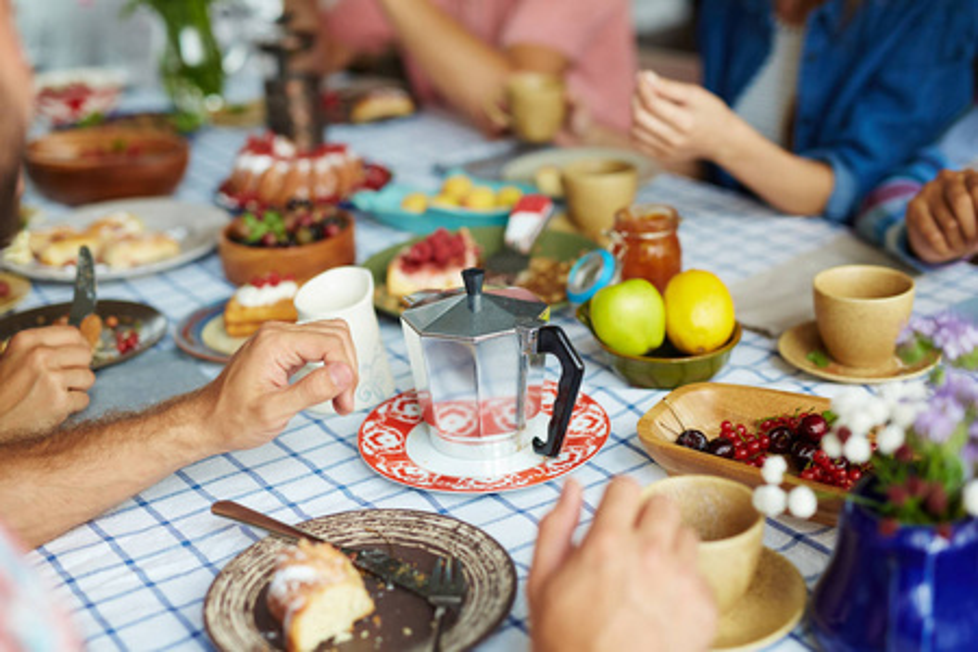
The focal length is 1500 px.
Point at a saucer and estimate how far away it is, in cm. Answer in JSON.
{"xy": [453, 474], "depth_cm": 102.6}
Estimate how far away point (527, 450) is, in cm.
104.6
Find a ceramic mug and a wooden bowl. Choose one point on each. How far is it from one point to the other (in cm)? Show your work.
Ceramic mug: pixel (361, 324), depth: about 111.9 cm
Wooden bowl: pixel (709, 420), depth: about 106.3 cm
Difference across the image: about 25.9 cm
Depth difference = 111.9 - 106.3 = 5.6 cm
Straight-line distance = sqrt(difference across the image^2 + depth difference^2) = sqrt(25.9^2 + 5.6^2) = 26.5 cm
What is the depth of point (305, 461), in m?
1.079
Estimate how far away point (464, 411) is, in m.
1.031
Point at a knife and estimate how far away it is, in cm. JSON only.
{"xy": [357, 557], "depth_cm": 92.8}
